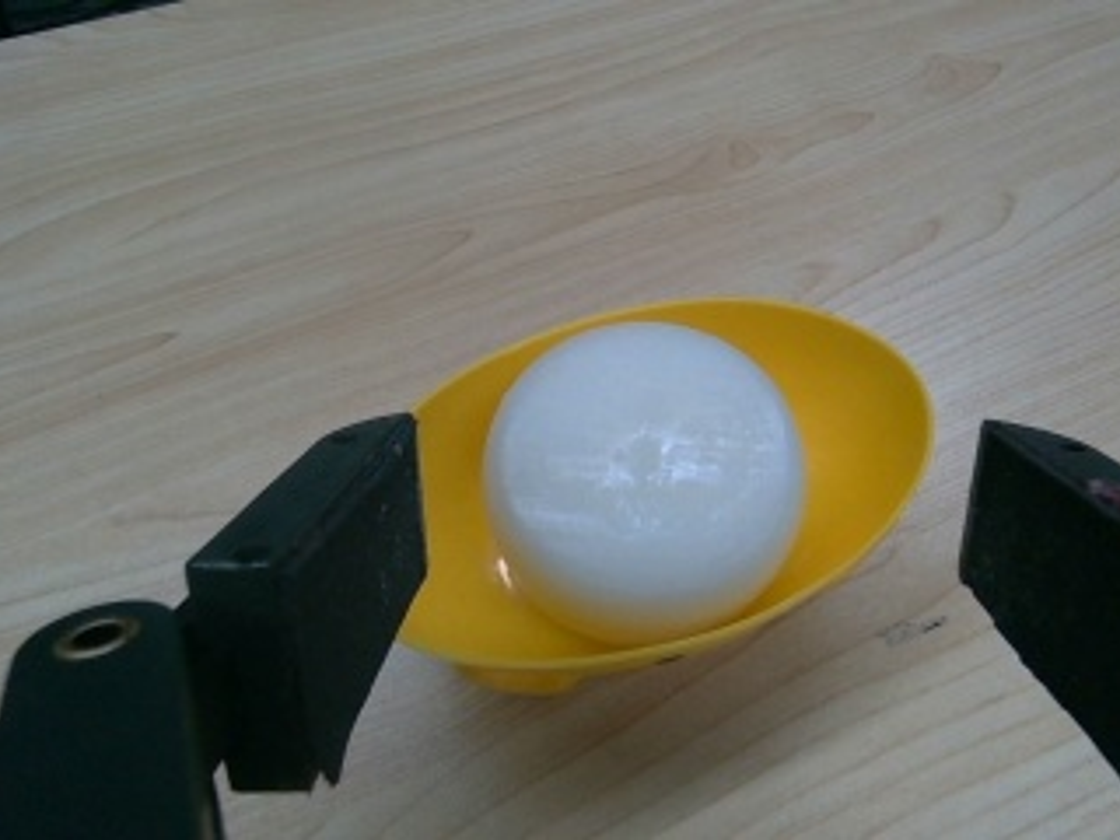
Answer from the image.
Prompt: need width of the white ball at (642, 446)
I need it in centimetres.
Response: ~6.2 cm

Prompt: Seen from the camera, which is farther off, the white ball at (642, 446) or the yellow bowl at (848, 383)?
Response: the yellow bowl

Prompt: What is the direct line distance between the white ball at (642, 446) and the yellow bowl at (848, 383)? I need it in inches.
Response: ~2.4 in

